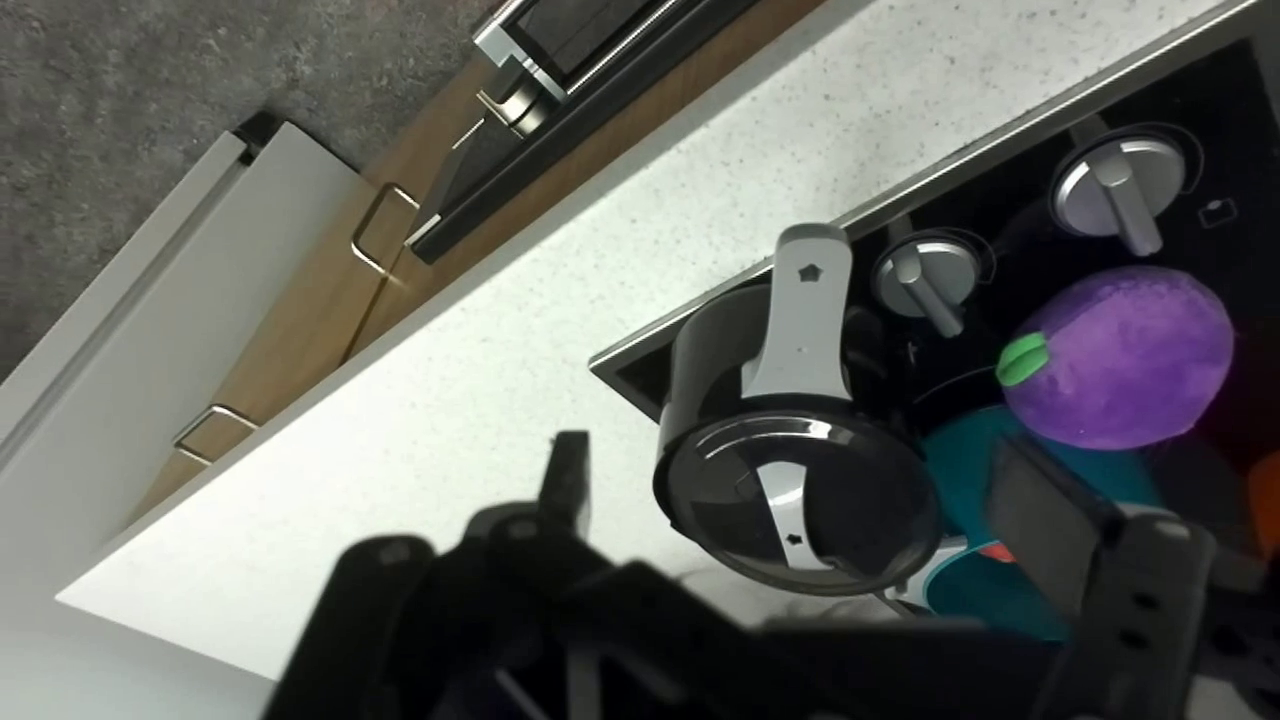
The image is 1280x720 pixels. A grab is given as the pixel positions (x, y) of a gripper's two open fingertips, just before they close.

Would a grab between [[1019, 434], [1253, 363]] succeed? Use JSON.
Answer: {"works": false, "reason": "slips"}

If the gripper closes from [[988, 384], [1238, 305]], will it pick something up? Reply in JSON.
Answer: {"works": true}

